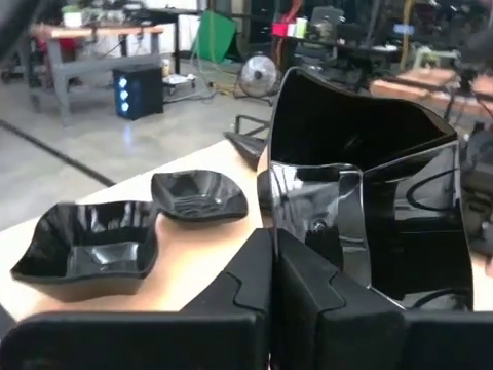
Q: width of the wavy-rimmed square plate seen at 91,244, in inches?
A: 3.3 inches
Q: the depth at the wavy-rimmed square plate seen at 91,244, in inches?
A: 10.3 inches
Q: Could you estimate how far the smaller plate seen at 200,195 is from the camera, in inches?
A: 12.9 inches
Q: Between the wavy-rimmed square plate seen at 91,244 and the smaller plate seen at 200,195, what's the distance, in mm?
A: 109 millimeters
